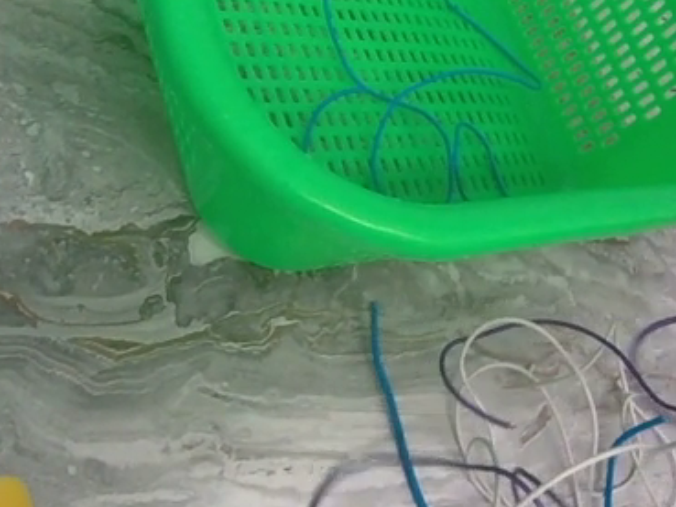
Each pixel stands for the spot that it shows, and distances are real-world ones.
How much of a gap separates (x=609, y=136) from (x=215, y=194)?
20.8 cm

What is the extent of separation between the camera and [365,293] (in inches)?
11.05

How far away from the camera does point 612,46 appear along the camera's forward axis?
0.34 metres

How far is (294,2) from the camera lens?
1.070ft

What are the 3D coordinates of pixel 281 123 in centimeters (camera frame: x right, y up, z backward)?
(-2.3, 5.3, -29.2)

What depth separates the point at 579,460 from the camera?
29.2cm

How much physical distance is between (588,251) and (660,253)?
0.06m

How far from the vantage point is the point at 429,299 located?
294mm

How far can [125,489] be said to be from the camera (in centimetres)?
21.3

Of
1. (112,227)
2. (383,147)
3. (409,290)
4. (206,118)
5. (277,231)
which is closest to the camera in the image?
(206,118)

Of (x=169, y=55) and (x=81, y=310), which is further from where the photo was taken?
(x=81, y=310)

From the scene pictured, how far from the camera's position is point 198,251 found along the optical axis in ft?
0.84

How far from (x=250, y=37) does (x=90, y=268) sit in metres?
0.12

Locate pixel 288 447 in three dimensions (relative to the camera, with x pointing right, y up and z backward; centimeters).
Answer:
(-1.6, -6.4, -24.1)

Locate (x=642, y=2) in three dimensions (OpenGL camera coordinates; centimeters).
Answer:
(14.3, 11.8, -32.8)

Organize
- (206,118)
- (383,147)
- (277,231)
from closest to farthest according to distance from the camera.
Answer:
(206,118), (277,231), (383,147)

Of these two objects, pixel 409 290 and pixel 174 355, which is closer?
pixel 174 355

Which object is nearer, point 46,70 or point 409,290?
point 46,70

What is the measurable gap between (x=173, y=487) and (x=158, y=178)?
4.25 inches

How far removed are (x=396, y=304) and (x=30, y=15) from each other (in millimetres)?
175

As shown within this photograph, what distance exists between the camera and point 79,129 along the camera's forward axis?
25.8cm

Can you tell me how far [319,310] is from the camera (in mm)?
269

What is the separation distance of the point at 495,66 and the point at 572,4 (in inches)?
1.92
